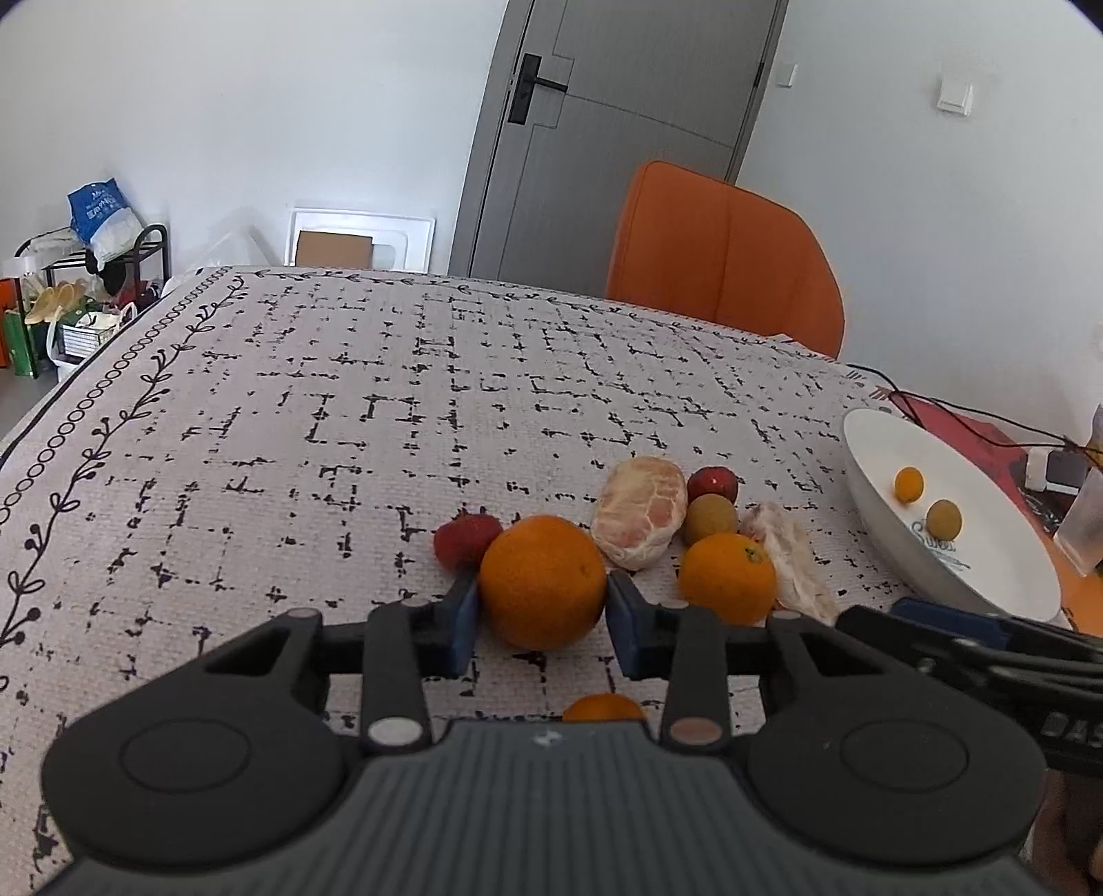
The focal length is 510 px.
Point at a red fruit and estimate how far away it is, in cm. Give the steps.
Position in the image: (461, 542)
Endpoints: (441, 564), (490, 514)
Apparent span = sqrt((490 - 441)**2 + (564 - 514)**2) = 70 px
True span ~ 2.4 cm
Distance from the camera = focal length * true span / apparent span = 510 * 2.4 / 70 = 17.5 cm
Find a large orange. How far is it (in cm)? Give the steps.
Position in the image: (542, 573)
Endpoints: (542, 515), (542, 649)
Apparent span = 649 - 515 = 134 px
True span ~ 3.8 cm
Distance from the camera = focal length * true span / apparent span = 510 * 3.8 / 134 = 14.5 cm
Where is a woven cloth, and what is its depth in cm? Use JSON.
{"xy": [269, 446], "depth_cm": 20.2}
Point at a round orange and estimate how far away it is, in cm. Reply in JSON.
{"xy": [729, 573], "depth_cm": 17.2}
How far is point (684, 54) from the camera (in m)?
1.221
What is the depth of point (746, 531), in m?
0.217
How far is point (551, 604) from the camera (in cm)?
13.0
